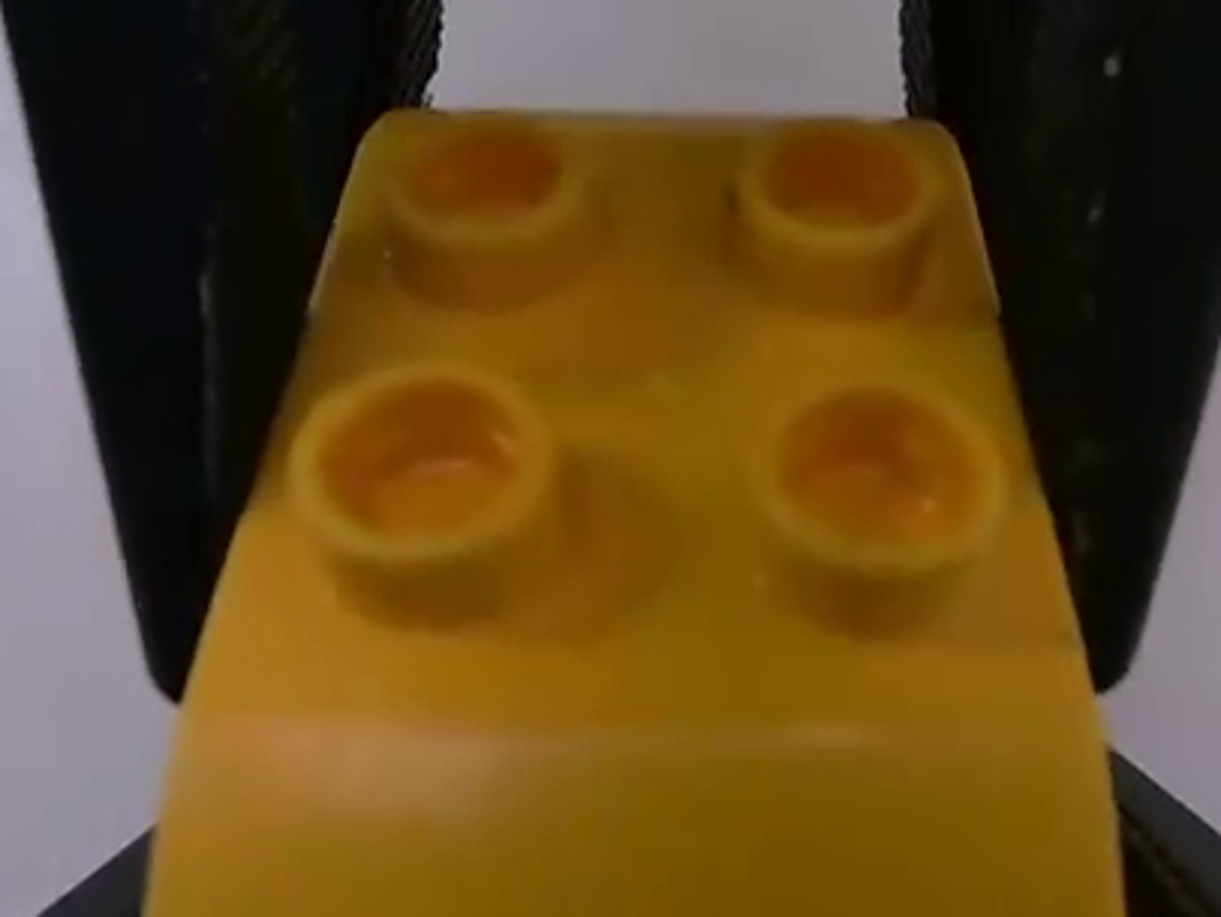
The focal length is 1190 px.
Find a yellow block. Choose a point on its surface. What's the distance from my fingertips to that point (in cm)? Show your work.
Where the fingertips would meet: at (680, 813), depth ≈ 9.5 cm
Yellow block: at (645, 729), depth ≈ 5.5 cm
Forward = object depth - fingertip depth = 5.5 - 9.5 = -4.0 cm
Right of the fingertips ≈ -0.2 cm
Down from the fingertips ≈ -1.8 cm
Total distance = √(forward² + right² + down²) = √((-4.0)² + (-0.2)² + (-1.8)²) = 4.4 cm
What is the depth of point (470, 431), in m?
0.06
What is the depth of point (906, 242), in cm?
7.1
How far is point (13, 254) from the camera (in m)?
0.15
